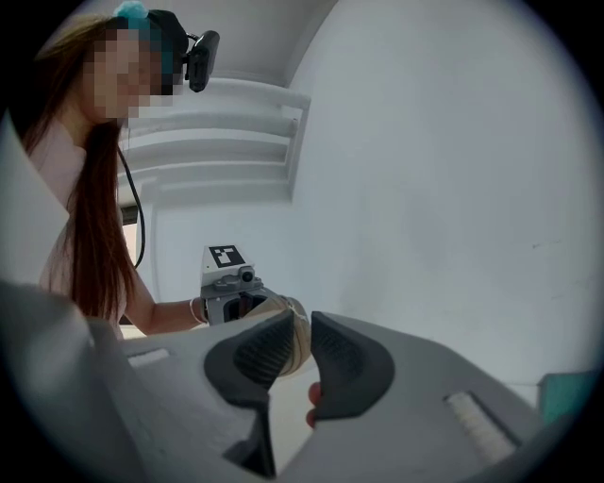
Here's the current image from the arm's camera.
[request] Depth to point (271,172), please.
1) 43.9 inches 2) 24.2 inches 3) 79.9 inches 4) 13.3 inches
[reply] 1) 43.9 inches
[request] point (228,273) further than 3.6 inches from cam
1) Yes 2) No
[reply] 1) Yes
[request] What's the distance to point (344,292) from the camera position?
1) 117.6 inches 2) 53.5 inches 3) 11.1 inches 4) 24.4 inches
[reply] 4) 24.4 inches
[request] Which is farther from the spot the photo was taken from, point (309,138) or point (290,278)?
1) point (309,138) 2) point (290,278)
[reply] 2) point (290,278)
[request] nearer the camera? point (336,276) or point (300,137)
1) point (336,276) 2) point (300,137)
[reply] 1) point (336,276)
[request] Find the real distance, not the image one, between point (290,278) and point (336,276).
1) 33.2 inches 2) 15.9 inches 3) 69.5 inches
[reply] 2) 15.9 inches
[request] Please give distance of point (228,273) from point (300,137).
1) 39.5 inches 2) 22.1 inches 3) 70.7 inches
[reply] 1) 39.5 inches
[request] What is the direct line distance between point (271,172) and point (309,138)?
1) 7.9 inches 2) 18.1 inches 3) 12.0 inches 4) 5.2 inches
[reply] 2) 18.1 inches
